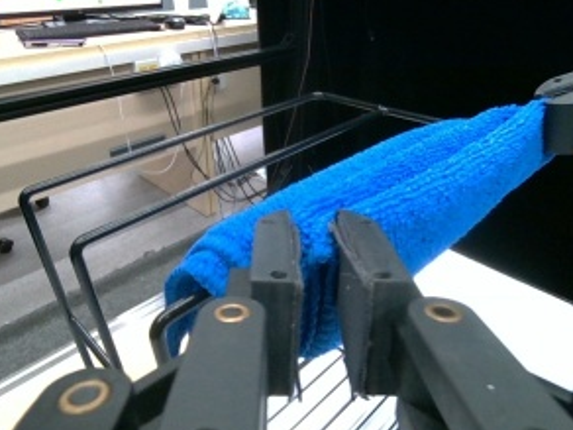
* **the spot at [301, 53] / the blue cloth at [403, 193] distance:** 1.27 meters
* **Euclidean the spot at [128, 97]–the spot at [383, 73]:** 0.82 meters
* **distance from camera to the spot at [301, 53]:** 1.32 meters
* **the blue cloth at [403, 193] depth:** 0.15 meters
* **the spot at [128, 97] depth estimate:** 1.34 meters
* **the spot at [63, 273] camera depth:** 1.44 meters
